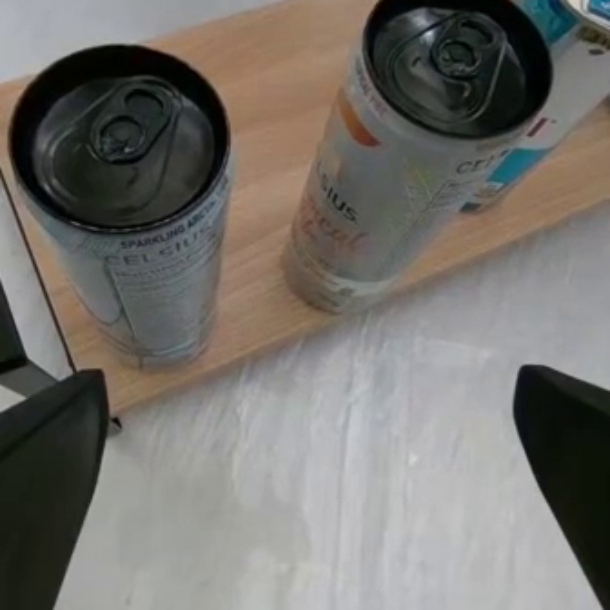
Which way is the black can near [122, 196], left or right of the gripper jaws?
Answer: left
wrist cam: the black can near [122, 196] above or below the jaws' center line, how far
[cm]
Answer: 3.1cm up
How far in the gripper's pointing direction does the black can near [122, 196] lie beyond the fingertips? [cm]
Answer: 4.7cm
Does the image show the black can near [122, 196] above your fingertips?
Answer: yes
